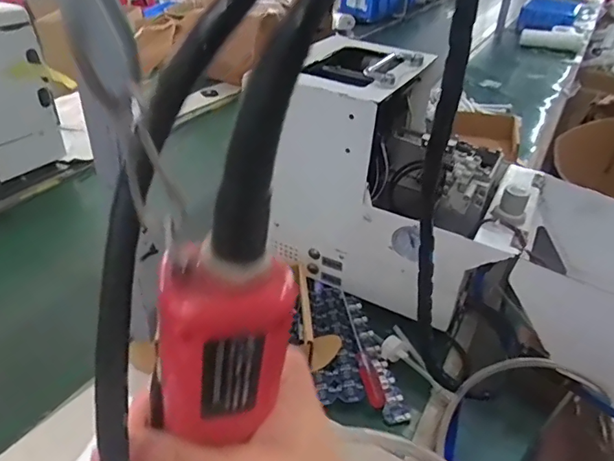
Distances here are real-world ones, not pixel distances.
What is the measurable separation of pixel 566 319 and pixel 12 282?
82.3cm

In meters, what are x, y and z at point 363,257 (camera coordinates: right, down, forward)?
(0.069, 0.033, 0.599)

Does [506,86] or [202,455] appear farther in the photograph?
[506,86]

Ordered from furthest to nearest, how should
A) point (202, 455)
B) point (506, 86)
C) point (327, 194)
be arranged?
point (506, 86) → point (327, 194) → point (202, 455)

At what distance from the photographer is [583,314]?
49.9cm

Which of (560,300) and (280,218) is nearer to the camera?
(560,300)

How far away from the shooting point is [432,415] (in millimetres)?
515

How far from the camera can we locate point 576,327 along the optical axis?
513 mm

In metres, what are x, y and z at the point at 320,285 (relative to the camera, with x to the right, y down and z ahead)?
(0.018, 0.074, 0.655)

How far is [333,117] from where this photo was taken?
526mm

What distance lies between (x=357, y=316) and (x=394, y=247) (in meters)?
0.10

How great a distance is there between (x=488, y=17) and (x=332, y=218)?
2410 millimetres

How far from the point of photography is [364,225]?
576 mm

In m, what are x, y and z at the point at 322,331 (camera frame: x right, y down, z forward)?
(0.019, 0.122, 0.587)

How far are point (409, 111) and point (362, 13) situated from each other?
4.213 feet

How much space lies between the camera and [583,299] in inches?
19.31

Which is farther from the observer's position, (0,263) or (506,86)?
(506,86)

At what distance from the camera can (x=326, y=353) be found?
0.55 meters

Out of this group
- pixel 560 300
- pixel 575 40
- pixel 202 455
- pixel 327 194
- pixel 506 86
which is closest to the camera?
pixel 202 455

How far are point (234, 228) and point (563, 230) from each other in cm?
72.3

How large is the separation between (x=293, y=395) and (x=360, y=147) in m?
0.37

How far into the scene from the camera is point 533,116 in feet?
4.39

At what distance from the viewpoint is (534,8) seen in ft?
5.99
